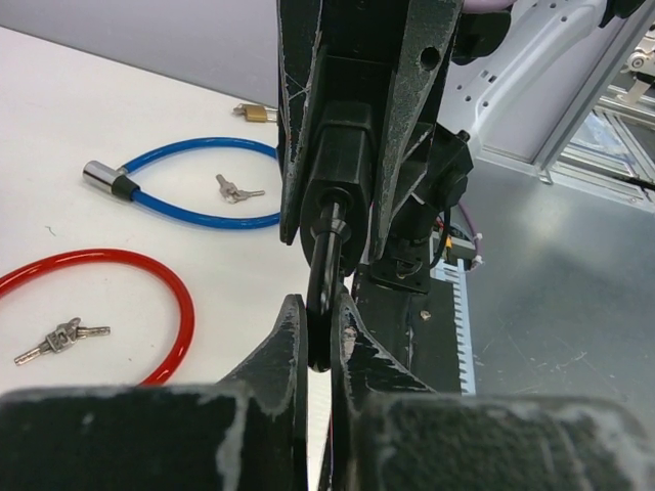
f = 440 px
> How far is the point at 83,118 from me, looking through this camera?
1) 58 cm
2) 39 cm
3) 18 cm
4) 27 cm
1)
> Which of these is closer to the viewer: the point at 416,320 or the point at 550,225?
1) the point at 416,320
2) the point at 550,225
1)
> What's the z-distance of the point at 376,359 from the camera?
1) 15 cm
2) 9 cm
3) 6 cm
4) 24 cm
2)
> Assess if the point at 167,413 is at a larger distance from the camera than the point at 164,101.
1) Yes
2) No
2)
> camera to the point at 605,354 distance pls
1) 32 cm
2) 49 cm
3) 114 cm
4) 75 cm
2)
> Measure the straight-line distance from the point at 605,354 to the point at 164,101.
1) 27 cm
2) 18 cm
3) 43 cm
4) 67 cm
4)
